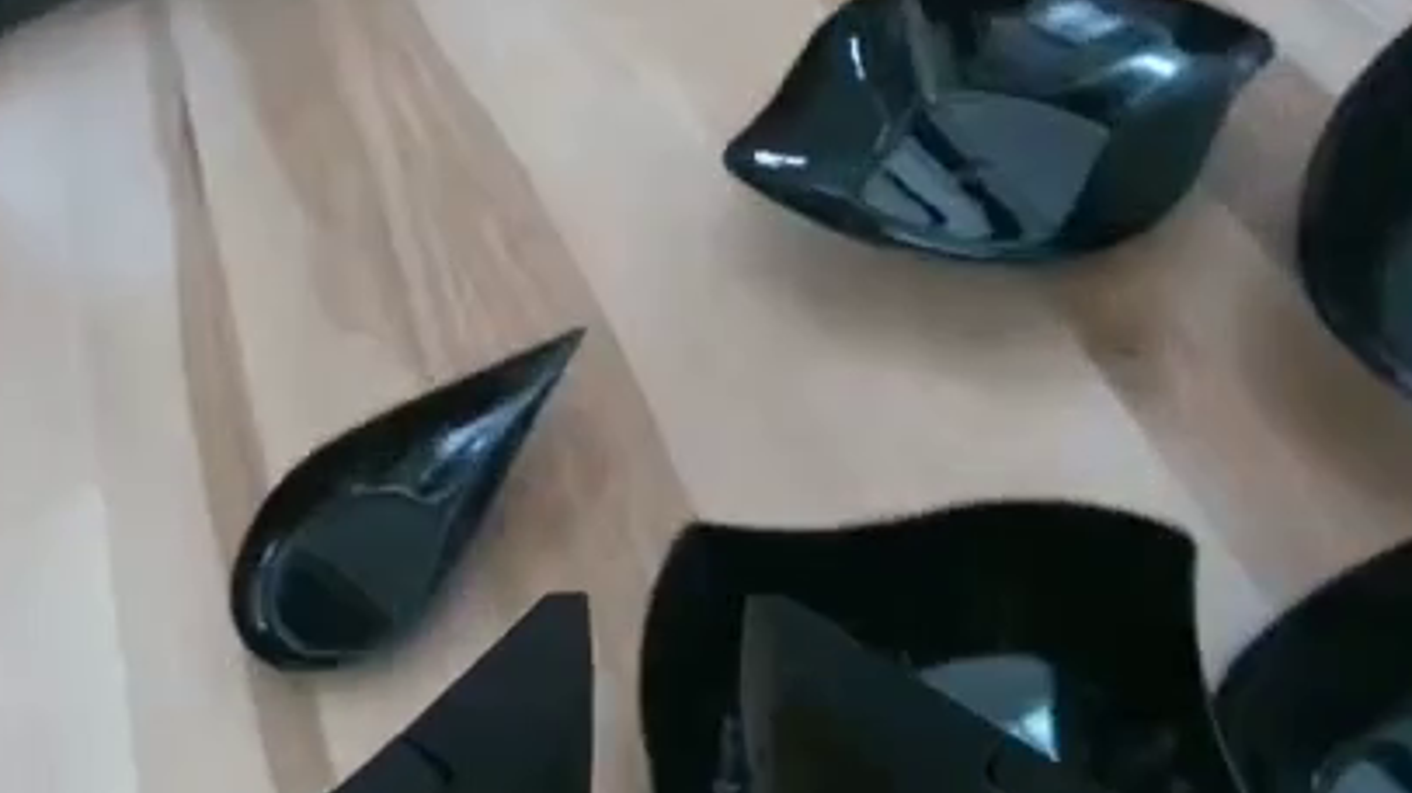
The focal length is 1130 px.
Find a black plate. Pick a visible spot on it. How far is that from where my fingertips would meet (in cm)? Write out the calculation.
Where the fingertips would meet: at (665, 636), depth ~ 10.9 cm
Black plate: at (989, 126), depth ~ 23.4 cm
Ahead = object depth - fingertip depth = 23.4 - 10.9 = 12.5 cm
Right of the fingertips ~ 8.0 cm
Down from the fingertips ~ -8.5 cm
Distance = sqrt(ahead**2 + right**2 + down**2) = sqrt(12.5**2 + 8.0**2 + (-8.5)**2) = 17.1 cm
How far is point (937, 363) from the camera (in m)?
0.24
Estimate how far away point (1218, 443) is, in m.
0.21
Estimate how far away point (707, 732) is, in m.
0.19
